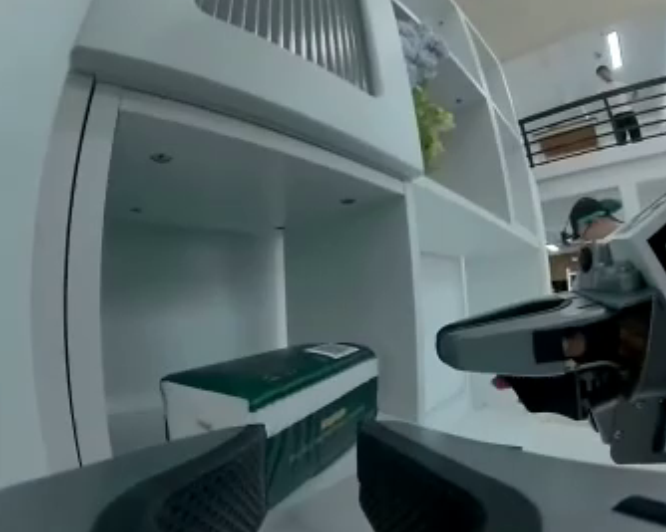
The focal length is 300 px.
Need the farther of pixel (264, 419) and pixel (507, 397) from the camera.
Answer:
pixel (507, 397)
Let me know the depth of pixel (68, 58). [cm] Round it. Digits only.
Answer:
11
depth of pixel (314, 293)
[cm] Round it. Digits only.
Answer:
40
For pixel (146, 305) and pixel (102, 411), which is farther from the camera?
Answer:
pixel (146, 305)
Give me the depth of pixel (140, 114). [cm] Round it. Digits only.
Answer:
14
